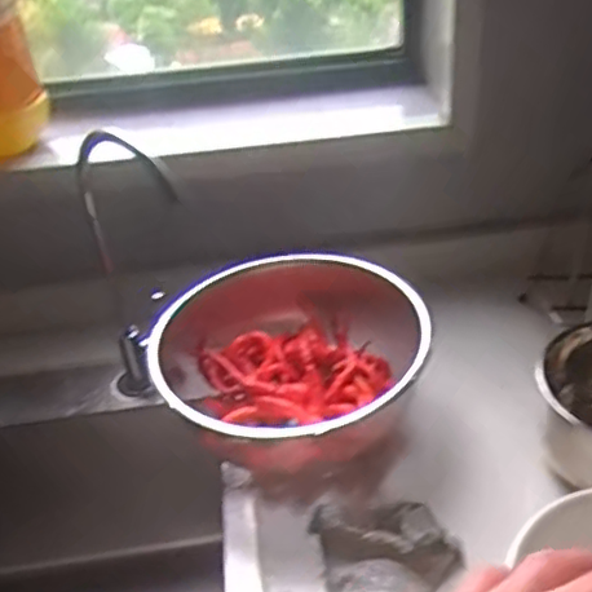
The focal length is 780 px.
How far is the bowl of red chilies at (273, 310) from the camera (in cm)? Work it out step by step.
Opposite edges: (145, 348), (432, 348)
True size ~ 22.5 cm
Size in the image = 432 - 145 = 287 px
Depth = focal length * true size / size in the image = 780 * 22.5 / 287 = 61.1 cm
